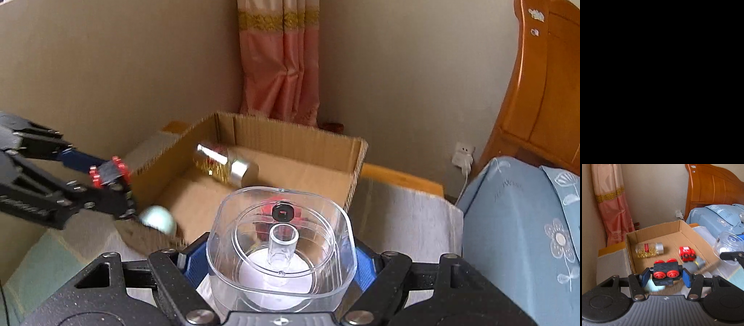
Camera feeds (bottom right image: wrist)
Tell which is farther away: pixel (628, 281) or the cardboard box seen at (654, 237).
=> the cardboard box seen at (654, 237)
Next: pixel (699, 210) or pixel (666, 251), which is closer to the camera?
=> pixel (666, 251)
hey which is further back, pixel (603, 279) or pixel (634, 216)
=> pixel (634, 216)
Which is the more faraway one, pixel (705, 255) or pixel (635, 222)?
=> pixel (635, 222)
